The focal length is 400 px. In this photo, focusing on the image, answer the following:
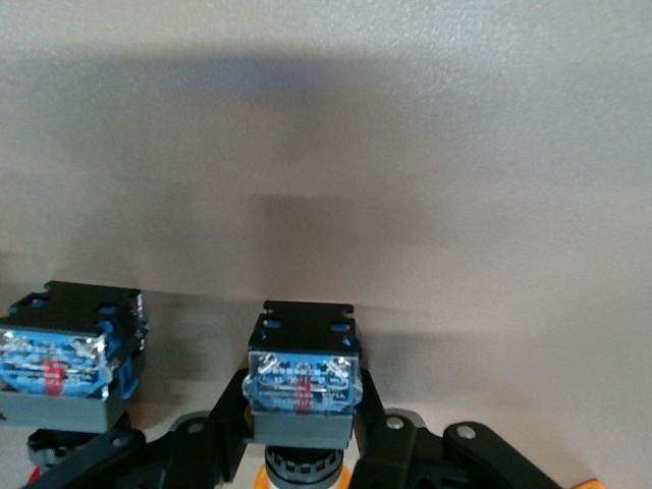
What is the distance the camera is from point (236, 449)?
131 mm

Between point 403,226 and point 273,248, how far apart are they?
0.045 m

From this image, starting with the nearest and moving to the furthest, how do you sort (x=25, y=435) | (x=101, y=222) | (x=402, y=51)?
(x=402, y=51) → (x=101, y=222) → (x=25, y=435)

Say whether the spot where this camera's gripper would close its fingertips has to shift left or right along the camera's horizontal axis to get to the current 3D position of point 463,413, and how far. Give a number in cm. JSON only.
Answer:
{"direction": "right", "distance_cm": 6.7}

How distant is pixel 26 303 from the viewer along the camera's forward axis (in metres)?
0.132

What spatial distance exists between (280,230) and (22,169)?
0.084 m

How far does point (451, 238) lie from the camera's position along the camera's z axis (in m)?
0.134

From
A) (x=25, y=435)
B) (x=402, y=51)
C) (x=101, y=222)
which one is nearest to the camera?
(x=402, y=51)

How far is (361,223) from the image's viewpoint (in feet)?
0.432

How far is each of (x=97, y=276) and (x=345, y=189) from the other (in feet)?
0.309

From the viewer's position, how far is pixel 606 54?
11.0 cm

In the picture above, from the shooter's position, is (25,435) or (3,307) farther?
(25,435)

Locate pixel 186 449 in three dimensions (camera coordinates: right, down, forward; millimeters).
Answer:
(-37, 54, 103)

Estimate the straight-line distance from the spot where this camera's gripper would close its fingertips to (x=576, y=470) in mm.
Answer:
132

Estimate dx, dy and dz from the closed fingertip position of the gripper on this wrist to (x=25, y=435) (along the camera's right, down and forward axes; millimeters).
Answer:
(-121, 23, 7)

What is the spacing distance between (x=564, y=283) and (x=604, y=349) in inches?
1.45

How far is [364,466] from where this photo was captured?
3.52 inches

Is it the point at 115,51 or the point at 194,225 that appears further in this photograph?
the point at 194,225

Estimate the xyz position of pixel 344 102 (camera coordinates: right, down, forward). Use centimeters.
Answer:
(0.5, -4.2, 11.6)

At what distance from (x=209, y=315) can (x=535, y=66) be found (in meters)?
0.134

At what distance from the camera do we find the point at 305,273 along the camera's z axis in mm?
139

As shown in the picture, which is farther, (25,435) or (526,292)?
(25,435)

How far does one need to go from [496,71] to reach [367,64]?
0.037 metres

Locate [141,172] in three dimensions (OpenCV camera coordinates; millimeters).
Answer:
(-60, -23, 125)

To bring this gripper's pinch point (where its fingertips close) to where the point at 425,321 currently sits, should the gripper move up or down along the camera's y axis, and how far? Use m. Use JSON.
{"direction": "up", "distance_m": 0.032}

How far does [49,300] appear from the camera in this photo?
0.437 ft

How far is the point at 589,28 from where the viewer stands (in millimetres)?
108
